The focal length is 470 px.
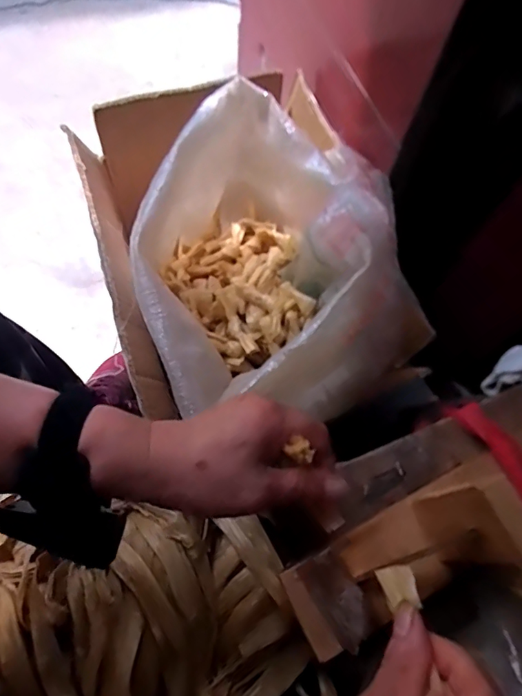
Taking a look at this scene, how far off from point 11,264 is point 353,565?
2.436ft

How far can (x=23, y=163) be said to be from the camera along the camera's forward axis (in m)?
0.86

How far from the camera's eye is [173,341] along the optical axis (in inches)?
15.18

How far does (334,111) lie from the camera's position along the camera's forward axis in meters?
0.59

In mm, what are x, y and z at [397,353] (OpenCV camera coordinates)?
(143, 5, 488)

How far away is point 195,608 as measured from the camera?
53.7 cm

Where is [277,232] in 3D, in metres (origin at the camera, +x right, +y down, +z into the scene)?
(0.023, -0.155, 0.625)

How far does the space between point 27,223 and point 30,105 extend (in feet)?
1.08

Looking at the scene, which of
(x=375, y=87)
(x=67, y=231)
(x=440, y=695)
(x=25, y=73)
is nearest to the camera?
(x=440, y=695)

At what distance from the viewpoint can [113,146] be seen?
59.5cm

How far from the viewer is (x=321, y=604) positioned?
0.997 ft

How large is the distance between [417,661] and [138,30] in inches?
49.67

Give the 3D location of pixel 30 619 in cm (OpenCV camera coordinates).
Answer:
(-26.7, 31.4, 54.0)

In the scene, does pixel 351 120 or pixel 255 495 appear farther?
pixel 351 120

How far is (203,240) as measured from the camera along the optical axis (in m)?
0.63

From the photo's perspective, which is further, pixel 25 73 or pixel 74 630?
pixel 25 73

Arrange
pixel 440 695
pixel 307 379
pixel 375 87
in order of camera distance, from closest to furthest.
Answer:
1. pixel 440 695
2. pixel 307 379
3. pixel 375 87

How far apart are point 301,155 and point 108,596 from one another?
21.55 inches

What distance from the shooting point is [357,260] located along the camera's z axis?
1.244ft

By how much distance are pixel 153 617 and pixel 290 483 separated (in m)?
0.37

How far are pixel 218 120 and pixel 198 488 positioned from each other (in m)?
0.38

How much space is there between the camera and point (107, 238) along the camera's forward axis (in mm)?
530

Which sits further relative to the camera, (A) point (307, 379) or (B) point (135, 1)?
(B) point (135, 1)
